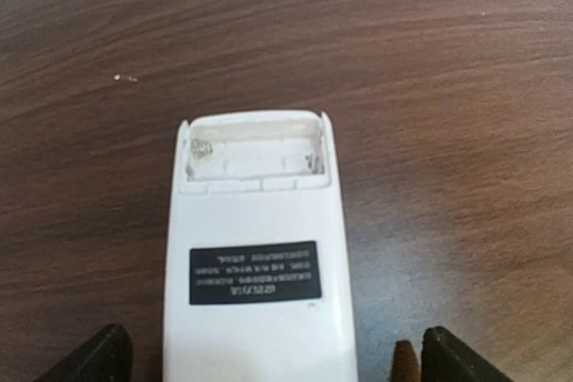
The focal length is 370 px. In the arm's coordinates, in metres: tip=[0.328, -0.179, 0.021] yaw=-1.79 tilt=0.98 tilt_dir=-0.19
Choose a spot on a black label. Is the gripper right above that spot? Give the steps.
Black label: pixel (263, 273)
Going straight down, the gripper lands at: (275, 352)
Offset right in the picture ≈ -0.004 m
Offset up in the picture ≈ 0.022 m
Picture right, in the arm's axes = (cos(yaw), sin(yaw)) = (cos(-1.79), sin(-1.79)) = (-0.217, -0.976)
Picture up, in the arm's axes = (-sin(yaw), cos(yaw)) = (0.976, -0.217)
Move = offset right × picture right + offset up × picture up = -0.004 × (-0.217, -0.976) + 0.022 × (0.976, -0.217) = (0.022, -0.001) m
Goal = tip + move = (0.328, -0.179) + (0.022, -0.001) = (0.350, -0.180) m
Distance to move = √(0.022² + (-0.001)²) = 0.022 m
Lined up (within 0.02 m)? 0.022 ≥ 0.02, so no
